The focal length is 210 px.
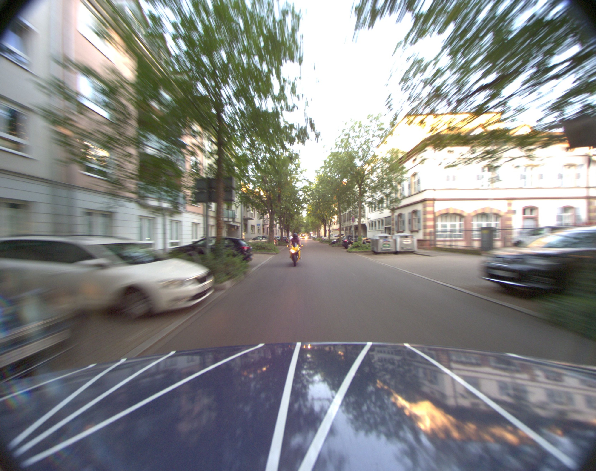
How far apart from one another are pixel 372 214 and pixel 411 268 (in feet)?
77.9

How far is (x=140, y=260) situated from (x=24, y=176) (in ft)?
20.4

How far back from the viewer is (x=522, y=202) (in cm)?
1819

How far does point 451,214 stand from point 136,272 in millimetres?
21886

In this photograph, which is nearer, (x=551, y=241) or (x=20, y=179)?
(x=551, y=241)

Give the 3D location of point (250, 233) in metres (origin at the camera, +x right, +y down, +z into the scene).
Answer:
(-8.38, -0.72, 36.42)

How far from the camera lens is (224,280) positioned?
6659 millimetres

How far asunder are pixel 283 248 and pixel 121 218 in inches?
665

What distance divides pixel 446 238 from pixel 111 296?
74.3 ft

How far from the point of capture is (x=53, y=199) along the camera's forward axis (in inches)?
294

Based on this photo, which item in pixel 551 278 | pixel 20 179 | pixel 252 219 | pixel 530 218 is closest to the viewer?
pixel 551 278

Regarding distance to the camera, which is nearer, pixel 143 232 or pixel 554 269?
pixel 554 269

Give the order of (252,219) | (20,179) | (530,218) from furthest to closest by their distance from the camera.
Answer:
(252,219) → (530,218) → (20,179)

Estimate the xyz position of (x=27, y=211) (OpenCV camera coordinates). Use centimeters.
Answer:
(-898, -87, 692)

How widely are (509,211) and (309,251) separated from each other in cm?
1768

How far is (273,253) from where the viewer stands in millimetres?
17468

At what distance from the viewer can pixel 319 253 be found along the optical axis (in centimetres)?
1874

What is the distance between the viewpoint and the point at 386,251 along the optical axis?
52.2 feet

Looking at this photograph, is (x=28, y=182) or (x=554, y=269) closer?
(x=554, y=269)

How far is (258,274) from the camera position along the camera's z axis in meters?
9.14

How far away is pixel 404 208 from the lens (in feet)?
73.4

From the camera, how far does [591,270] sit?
3618mm

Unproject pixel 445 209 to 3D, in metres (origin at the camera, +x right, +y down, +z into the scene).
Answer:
(12.80, -2.44, 18.26)
